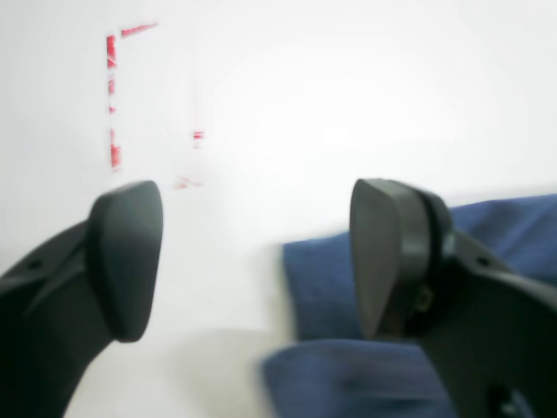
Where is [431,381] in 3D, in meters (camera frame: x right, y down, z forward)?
(0.085, 0.096, 0.206)

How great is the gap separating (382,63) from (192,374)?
0.783ft

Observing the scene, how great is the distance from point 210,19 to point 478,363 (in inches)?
11.82

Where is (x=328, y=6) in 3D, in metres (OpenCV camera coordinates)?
(0.035, -0.143, 0.273)

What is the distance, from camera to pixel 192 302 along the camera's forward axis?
0.810 feet

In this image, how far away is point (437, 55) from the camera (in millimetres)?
245

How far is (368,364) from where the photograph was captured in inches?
8.50

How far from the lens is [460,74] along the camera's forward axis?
239 mm

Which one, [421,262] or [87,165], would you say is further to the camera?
[87,165]

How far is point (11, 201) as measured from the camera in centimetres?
31.1

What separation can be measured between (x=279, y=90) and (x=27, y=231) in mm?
230

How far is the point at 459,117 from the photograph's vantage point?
0.767 ft

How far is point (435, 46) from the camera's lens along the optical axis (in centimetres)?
24.6

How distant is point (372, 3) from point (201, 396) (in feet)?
0.935

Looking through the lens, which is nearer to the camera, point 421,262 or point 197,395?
point 421,262

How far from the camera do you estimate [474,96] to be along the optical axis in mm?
234

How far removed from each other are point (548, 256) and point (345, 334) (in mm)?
120

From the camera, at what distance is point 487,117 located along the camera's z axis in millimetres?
230

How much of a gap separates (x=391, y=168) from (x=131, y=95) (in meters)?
0.209

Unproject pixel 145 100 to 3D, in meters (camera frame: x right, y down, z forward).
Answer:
(-0.105, -0.085, 0.296)

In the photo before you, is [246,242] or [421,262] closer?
[421,262]
